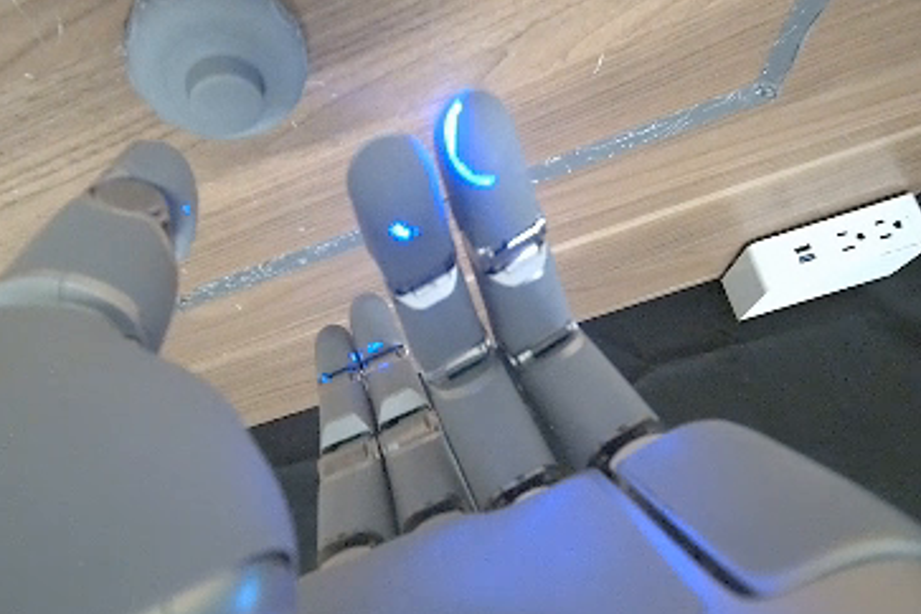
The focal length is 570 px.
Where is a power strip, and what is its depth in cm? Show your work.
Pixel: (836, 254)
Edges: (817, 221), (839, 291)
Size in pixels = √((839 - 817)² + (291 - 221)²) = 73 px
Real size ≈ 6.5 cm
Depth = focal length × real size / size in pixels = 570 × 6.5 / 73 = 50.8 cm
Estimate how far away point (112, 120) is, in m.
0.221
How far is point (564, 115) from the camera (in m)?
0.284
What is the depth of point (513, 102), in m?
0.267
